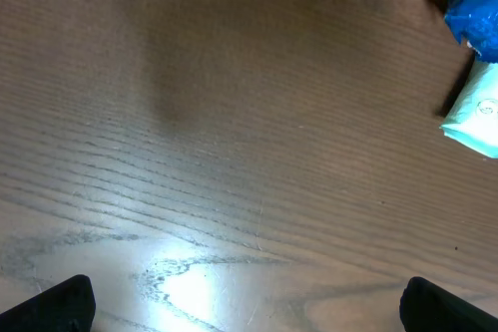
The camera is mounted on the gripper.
- Q: fingertip offset to the blue snack packet seen at (486, 21) in gripper frame?
- You'd move 133 millimeters to the right, 73 millimeters up and 126 millimeters forward.
